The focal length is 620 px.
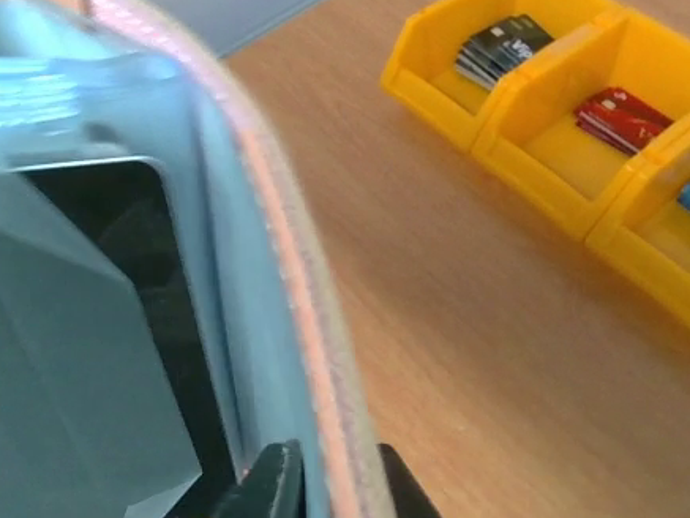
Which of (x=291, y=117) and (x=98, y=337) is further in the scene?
(x=291, y=117)

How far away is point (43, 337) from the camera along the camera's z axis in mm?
106

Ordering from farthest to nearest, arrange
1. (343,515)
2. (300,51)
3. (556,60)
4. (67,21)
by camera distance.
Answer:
(300,51)
(556,60)
(67,21)
(343,515)

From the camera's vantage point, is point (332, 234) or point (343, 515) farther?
point (332, 234)

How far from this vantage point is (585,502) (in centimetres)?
39.7

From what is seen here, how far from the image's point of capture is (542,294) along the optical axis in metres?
0.480

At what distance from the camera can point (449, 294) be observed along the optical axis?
1.602 ft

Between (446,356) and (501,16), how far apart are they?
1.160ft

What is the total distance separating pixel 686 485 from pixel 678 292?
124 mm

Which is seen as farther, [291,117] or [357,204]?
[291,117]

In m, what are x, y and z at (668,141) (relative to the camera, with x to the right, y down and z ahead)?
(0.230, -0.084, 0.446)

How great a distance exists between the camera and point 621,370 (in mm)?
441

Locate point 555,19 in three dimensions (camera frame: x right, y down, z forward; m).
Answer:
(0.197, -0.225, 0.586)

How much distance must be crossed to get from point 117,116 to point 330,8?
66.8 centimetres

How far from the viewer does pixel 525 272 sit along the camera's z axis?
1.613ft

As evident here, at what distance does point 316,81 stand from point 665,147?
0.336 m

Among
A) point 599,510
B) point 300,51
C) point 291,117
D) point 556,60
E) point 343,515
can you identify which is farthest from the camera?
point 300,51

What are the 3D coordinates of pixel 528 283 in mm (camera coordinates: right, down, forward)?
(142, 19, 486)

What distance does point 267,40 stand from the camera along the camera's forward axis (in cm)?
68.0

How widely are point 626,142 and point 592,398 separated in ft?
0.758

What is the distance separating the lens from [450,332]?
471 mm

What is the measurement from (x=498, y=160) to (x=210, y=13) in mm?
399

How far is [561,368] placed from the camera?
44.6 cm
